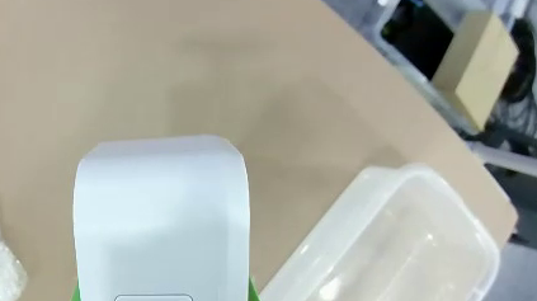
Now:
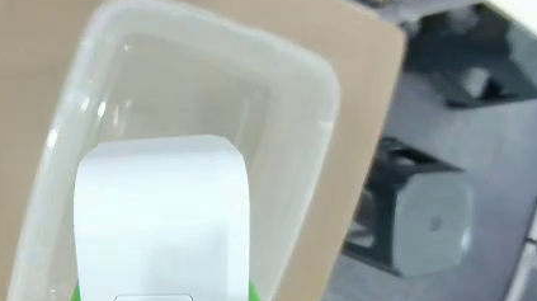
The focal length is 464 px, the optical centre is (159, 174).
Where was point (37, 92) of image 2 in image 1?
[280, 186]
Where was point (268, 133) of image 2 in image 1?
[419, 270]
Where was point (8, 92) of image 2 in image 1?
[256, 177]
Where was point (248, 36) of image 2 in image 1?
[470, 224]
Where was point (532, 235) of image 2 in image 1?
out of view
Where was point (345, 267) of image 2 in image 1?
out of view
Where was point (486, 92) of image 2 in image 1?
hidden
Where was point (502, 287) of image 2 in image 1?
out of view
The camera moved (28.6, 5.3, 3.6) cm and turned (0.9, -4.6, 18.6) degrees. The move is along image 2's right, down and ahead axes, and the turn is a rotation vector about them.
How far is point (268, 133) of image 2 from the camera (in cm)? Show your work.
In image 1: (419, 270)
Lens distortion: too large to triangulate
Depth: about 45.2 cm
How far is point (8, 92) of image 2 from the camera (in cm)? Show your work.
In image 1: (256, 177)
Lens distortion: too large to triangulate
Depth: about 43.7 cm
